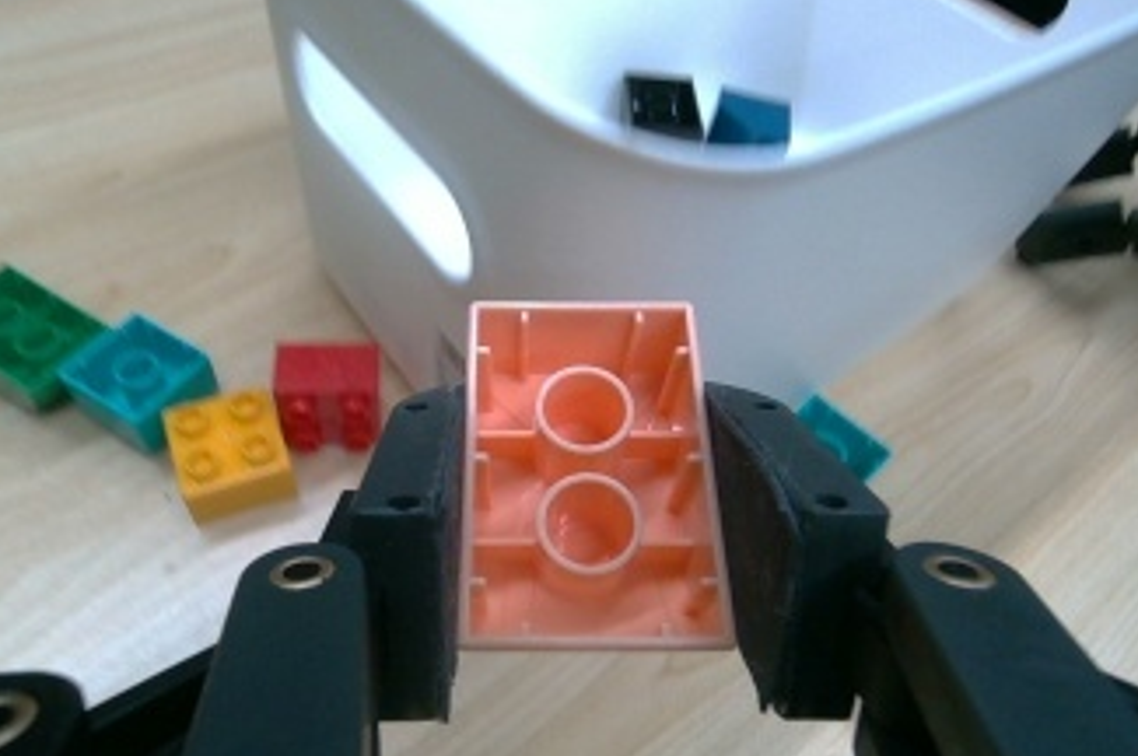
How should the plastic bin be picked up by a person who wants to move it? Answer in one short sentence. Hold it by the cut-out handles and keep it level so nothing spills out.
Where along the depth axis is the red brick @ (327, 393), counting from the camera? Roughly is fine. 226 mm.
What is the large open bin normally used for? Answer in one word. Storage
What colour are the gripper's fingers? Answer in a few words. Black or dark grey
Check whether the width of the yellow brick @ (229, 449) is under 60 mm. Yes.
Not the length, the width: how wide is the red brick @ (327, 393)? Roughly is fine. 30 mm.
